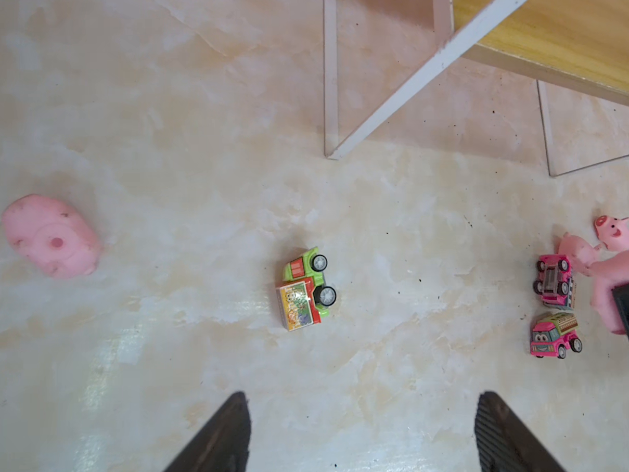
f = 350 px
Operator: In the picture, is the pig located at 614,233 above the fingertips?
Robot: Yes.
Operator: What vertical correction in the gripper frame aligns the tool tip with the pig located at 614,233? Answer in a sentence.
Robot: The up/down offset of the pig located at 614,233 from the tool axis, in the end effector's frame, is 5.0 inches down.
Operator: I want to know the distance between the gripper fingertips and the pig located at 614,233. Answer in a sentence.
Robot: The pig located at 614,233 is located 17.4 inches from the end effector's fingertips.
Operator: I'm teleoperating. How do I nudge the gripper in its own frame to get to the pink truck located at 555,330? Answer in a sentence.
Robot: The TCP reaches the pink truck located at 555,330 after a tool-frame translation of 7.3 inches to the right, 6.6 inches down and 7.6 inches forward.
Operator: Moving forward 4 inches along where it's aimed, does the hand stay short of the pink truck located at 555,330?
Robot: yes
